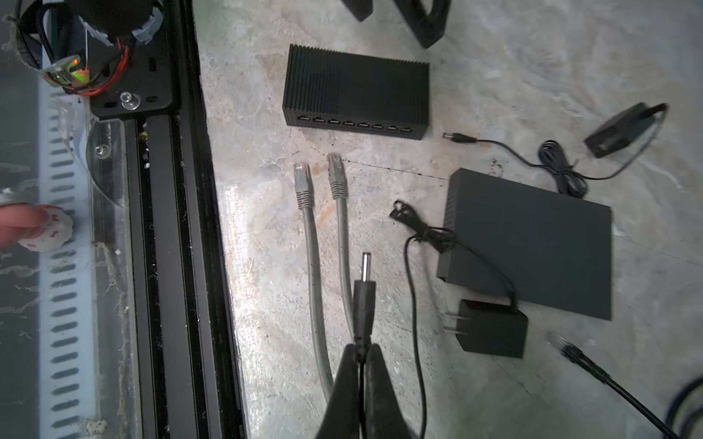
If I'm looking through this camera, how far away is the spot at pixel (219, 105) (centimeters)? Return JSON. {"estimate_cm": 24.8}
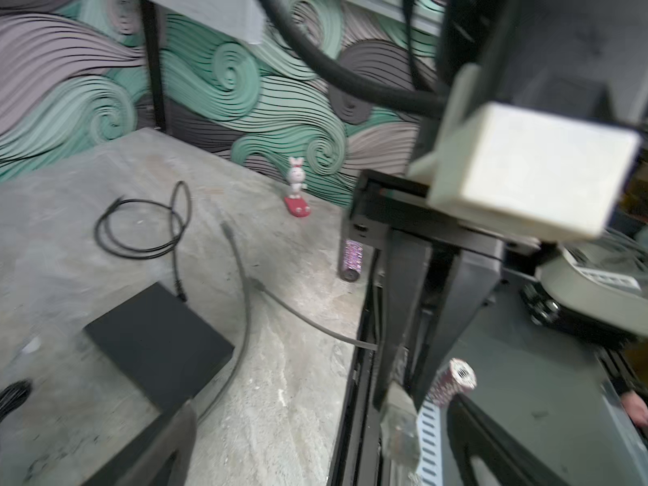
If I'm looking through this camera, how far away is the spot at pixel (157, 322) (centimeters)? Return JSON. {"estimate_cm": 37.0}
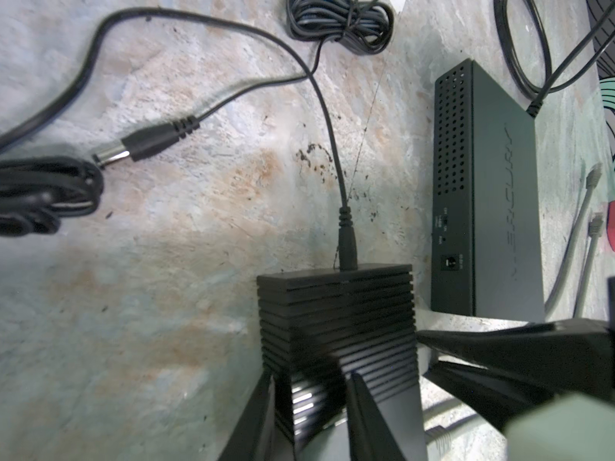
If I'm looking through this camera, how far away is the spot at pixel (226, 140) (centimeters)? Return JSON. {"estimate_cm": 11.0}
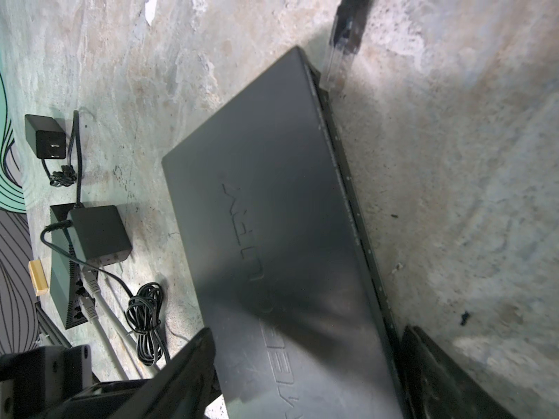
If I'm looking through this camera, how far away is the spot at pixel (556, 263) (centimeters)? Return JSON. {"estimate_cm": 6.1}
